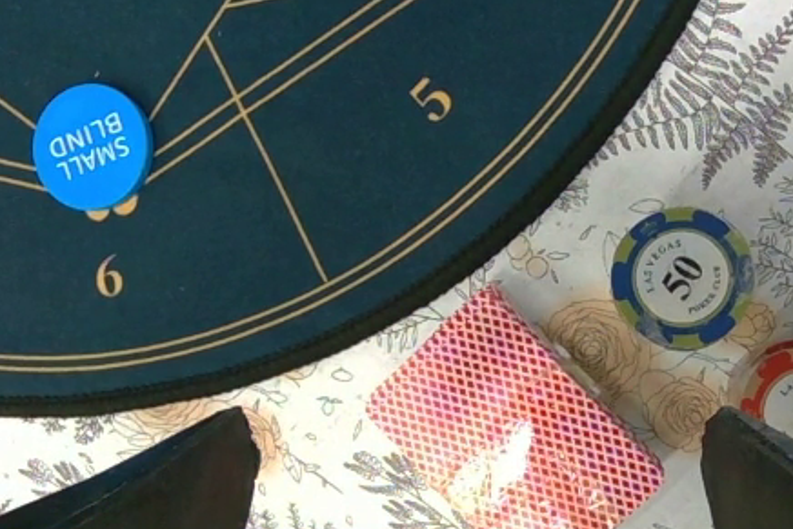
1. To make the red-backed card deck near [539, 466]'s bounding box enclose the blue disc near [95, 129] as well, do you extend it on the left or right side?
left
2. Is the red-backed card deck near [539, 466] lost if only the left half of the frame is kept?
yes
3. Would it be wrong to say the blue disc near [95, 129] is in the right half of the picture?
yes
